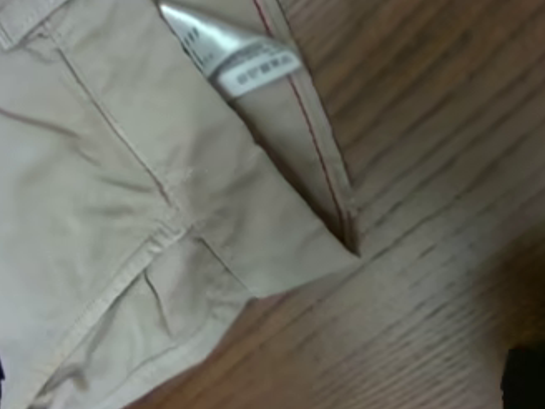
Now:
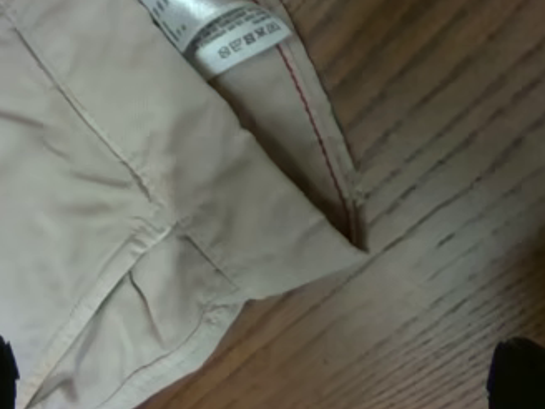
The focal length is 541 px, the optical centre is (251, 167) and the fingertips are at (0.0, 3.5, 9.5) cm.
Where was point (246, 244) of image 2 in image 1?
[254, 246]
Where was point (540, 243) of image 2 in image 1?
[509, 257]
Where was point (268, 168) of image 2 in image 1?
[277, 180]
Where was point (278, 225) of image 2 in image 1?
[283, 229]
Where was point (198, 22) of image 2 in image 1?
[223, 52]
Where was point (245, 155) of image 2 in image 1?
[257, 167]
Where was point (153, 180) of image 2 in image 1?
[173, 187]
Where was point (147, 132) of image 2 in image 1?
[171, 144]
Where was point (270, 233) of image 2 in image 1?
[275, 237]
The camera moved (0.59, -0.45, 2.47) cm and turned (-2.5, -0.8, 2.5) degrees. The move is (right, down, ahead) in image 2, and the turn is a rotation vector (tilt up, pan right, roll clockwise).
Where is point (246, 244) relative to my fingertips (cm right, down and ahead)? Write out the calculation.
Same point in image 1: (254, 246)
Lens distortion: small
Corrected for the turn = (254, 246) rotated by (2.5, 0.8, -2.5) degrees = (264, 222)
Disparity in y = 222 - 244 = -22 px
Pixels from centre = 222 - 167 = 55 px
Depth = (focal length * move down - pixels from centre * move ahead) / disparity = (541 * (-0.45) - 55 * 2.47) / (-22) = (-243.45 - 135.85) / (-22) = -379.3 / (-22) = 17.2 cm
Right of the camera = (x - centre x) * depth / focal length = (246 - 251) * 17.2 / 541 = -0.2 cm
Down from the camera = (y - centre y) * depth / focal length = (244 - 167) * 17.2 / 541 = 2.4 cm
Offset = (right, down, depth) - fingertips = (-0.2, 2.4, 17.2) - (0.0, 3.5, 9.5) = (-0.2, -1.1, 7.7) cm
Between the fingers? no
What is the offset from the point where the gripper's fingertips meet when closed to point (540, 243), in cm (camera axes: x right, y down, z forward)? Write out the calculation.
Same point in image 1: (509, 257)
Lens distortion: small
Corrected for the turn = (509, 257) rotated by (2.5, 0.8, -2.5) degrees = (520, 222)
Disparity in y = 222 - 243 = -21 px
Pixels from centre = 222 - 167 = 55 px
Depth = (focal length * move down - pixels from centre * move ahead) / disparity = (541 * (-0.45) - 55 * 2.47) / (-21) = (-243.45 - 135.85) / (-21) = -379.3 / (-21) = 18.1 cm
Right of the camera = (x - centre x) * depth / focal length = (540 - 251) * 18.1 / 541 = 9.7 cm
Down from the camera = (y - centre y) * depth / focal length = (243 - 167) * 18.1 / 541 = 2.5 cm
Offset = (right, down, depth) - fingertips = (9.7, 2.5, 18.1) - (0.0, 3.5, 9.5) = (9.7, -1.0, 8.6) cm
Between the fingers? no
